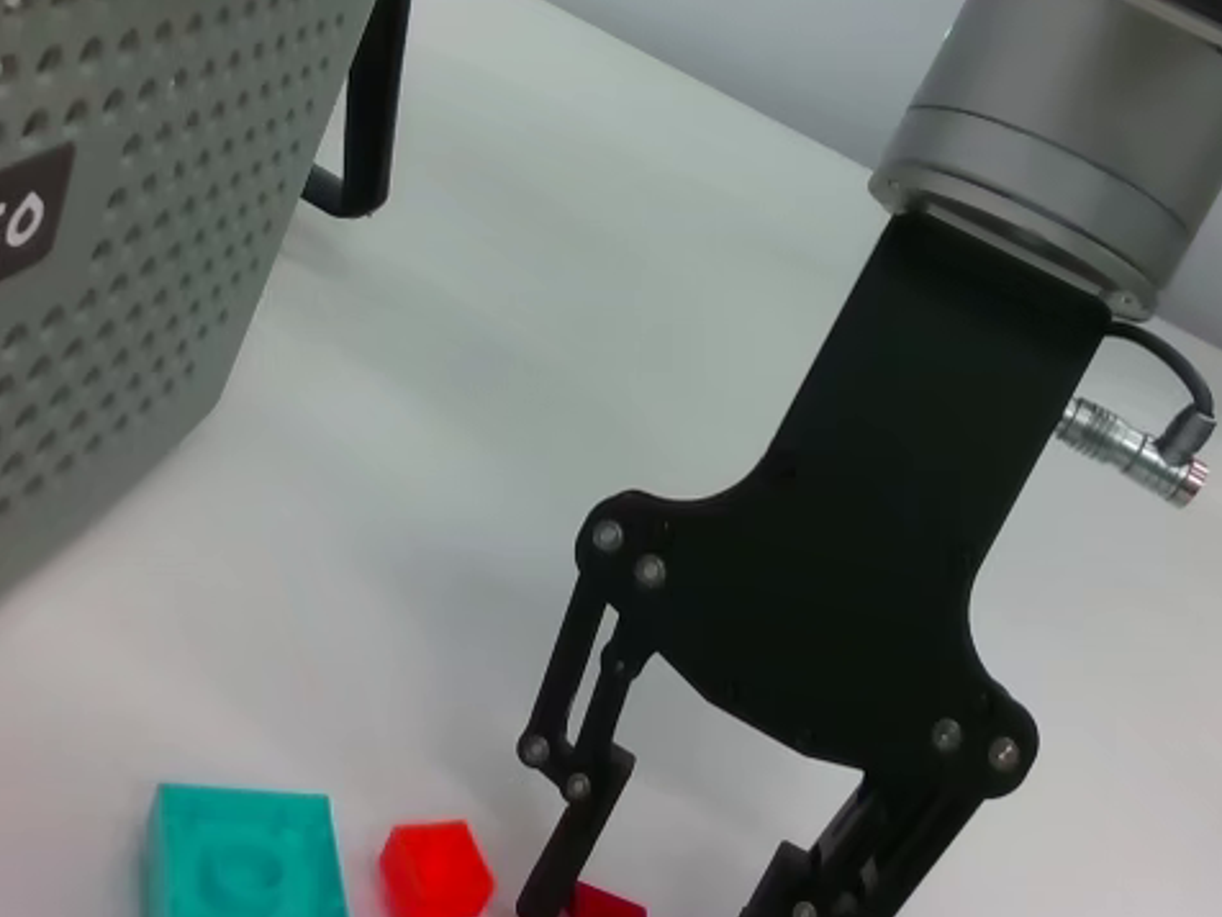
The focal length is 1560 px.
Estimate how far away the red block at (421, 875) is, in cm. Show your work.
Physical size: about 1.9 cm
Endpoints: (384, 878), (489, 871)
Size in the image = sqrt((489 - 384)^2 + (878 - 871)^2) = 105 px
Distance = focal length * physical size / size in the image = 1560 * 1.9 / 105 = 28.2 cm
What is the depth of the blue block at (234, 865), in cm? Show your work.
Physical size: about 3.2 cm
Endpoints: (147, 865), (340, 865)
Size in the image = 340 - 147 = 193 px
Distance = focal length * physical size / size in the image = 1560 * 3.2 / 193 = 25.9 cm
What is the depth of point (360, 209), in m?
0.49
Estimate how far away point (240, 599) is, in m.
0.34
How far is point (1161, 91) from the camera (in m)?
0.24
